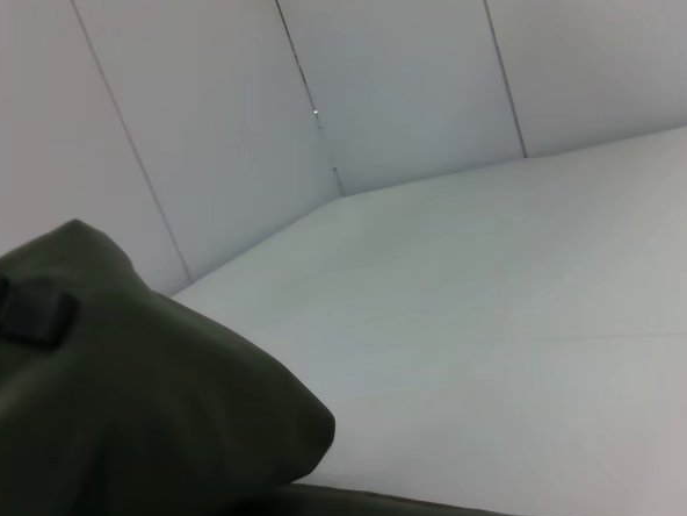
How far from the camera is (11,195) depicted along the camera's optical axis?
2.908 feet

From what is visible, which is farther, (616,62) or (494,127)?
(494,127)

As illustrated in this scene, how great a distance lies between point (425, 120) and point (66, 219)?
22.10 inches

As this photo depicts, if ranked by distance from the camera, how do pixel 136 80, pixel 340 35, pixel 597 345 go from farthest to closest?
1. pixel 340 35
2. pixel 136 80
3. pixel 597 345

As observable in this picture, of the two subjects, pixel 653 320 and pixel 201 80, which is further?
pixel 201 80

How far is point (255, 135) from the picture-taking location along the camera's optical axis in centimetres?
118.2

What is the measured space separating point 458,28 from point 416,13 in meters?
0.075

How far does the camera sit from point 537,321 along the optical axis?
51.9cm

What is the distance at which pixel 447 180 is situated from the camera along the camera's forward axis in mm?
1121

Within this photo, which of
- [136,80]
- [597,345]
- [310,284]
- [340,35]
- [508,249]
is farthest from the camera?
[340,35]

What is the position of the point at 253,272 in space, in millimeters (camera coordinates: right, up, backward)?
(-128, -21, -1004)

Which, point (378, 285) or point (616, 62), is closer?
point (378, 285)

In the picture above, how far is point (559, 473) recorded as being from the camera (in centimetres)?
34.5

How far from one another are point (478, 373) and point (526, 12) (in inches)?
26.05

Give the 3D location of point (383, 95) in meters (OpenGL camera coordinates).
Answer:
(0.066, 0.269, -1.164)

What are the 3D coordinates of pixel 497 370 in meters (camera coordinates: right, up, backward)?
(0.103, -0.075, -0.469)

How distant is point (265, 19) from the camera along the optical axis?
1.203m

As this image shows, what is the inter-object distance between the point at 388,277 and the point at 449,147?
44.2 centimetres

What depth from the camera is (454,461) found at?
386mm

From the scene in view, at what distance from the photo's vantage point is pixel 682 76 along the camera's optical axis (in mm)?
881

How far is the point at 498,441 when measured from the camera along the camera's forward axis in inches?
15.37

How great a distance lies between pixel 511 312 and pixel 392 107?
26.71 inches
